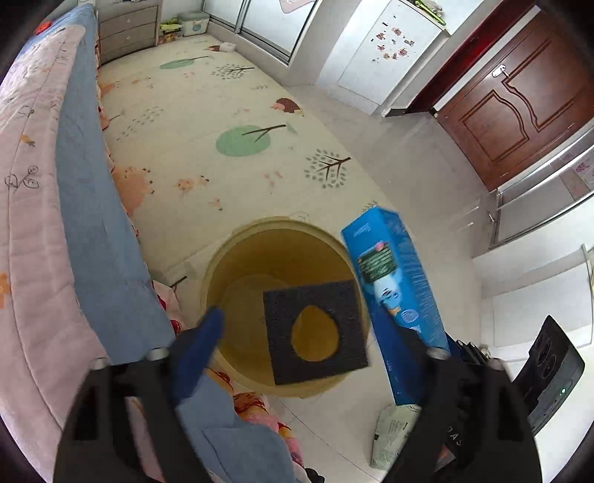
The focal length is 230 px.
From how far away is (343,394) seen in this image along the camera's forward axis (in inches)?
22.53

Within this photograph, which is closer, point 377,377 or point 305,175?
point 377,377

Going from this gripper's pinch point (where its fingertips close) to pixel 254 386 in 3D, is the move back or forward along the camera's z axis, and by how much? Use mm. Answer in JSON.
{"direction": "forward", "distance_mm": 140}

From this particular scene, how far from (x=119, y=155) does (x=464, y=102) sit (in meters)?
2.457

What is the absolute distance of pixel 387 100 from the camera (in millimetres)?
1055

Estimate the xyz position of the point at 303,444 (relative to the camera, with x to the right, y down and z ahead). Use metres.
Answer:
(0.016, 0.563, 0.478)

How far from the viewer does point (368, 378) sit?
614 millimetres

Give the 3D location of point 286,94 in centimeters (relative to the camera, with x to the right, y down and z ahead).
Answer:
(-6.0, -74.8, 93.0)

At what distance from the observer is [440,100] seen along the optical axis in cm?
149.6

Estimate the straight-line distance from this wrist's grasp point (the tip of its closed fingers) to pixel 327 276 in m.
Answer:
0.328

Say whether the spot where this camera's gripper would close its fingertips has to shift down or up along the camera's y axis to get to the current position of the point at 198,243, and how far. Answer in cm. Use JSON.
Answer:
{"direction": "up", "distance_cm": 4.8}

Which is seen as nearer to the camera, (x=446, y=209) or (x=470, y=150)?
(x=446, y=209)

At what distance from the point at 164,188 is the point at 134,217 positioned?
0.125 metres

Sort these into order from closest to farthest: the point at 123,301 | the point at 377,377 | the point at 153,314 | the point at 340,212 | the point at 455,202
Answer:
the point at 123,301
the point at 153,314
the point at 377,377
the point at 340,212
the point at 455,202

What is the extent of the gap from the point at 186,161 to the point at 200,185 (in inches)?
4.35

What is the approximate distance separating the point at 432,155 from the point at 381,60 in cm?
77.4

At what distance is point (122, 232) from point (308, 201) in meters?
0.577

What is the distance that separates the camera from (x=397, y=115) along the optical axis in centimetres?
130.0

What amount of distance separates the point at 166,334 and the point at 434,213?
123.3 centimetres

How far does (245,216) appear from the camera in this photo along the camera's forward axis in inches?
25.44

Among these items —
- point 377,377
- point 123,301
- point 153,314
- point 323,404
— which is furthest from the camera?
point 377,377

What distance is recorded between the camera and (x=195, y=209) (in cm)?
59.8

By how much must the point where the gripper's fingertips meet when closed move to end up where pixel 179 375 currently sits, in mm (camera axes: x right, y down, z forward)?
(-42, 10, -66)

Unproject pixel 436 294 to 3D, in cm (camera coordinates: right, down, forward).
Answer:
(60.1, 20.0, 85.1)

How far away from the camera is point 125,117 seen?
0.595m

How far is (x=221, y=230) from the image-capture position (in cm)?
60.7
